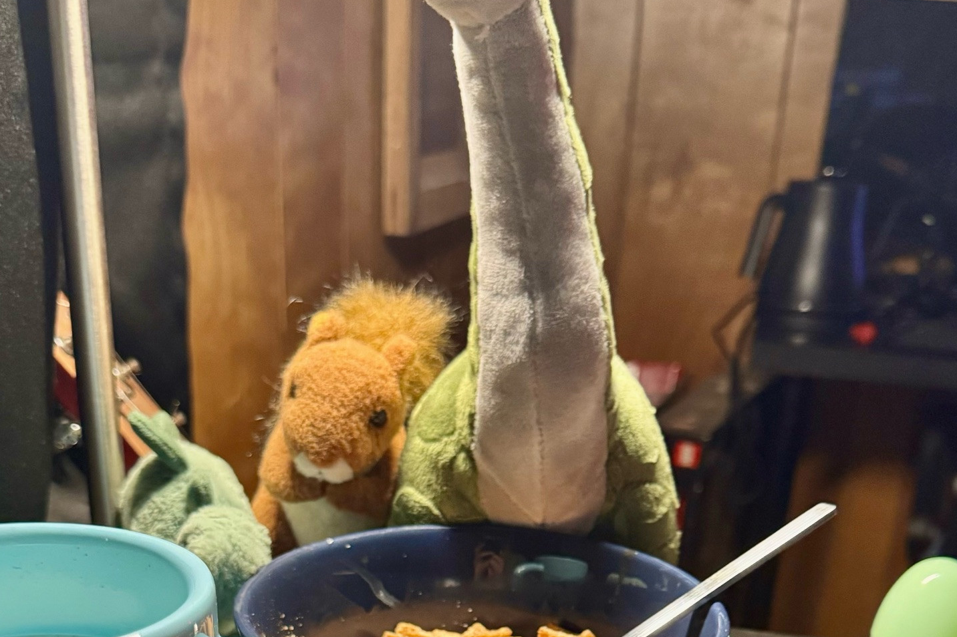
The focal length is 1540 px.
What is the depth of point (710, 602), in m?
0.478
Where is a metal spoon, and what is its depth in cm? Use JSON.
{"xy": [694, 597], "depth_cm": 46.9}
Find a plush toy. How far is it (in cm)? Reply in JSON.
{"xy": [348, 412], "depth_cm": 52.9}
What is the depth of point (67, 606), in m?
0.406
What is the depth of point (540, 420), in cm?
51.1
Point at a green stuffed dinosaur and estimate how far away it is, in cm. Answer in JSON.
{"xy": [194, 508], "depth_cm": 53.1}
